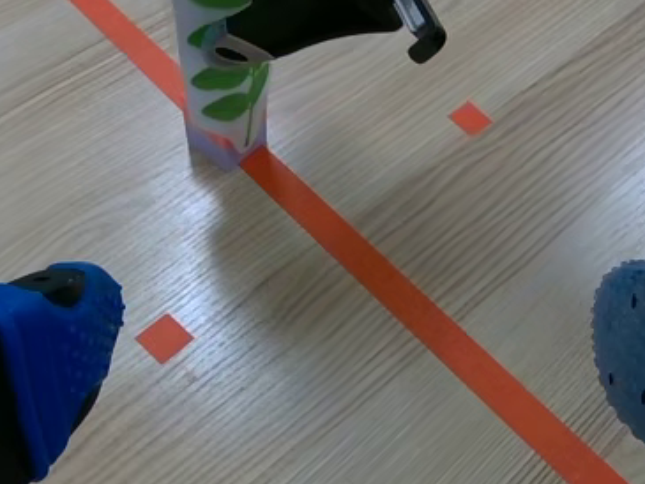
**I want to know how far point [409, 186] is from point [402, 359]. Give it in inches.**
4.0 in.

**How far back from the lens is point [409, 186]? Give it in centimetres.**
38.3 cm.

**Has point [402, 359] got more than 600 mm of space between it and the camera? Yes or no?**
No.

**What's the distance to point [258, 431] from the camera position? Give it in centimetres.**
30.6 cm.

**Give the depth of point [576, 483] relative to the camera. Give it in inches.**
11.9 in.

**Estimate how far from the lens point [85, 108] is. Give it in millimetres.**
400 mm.

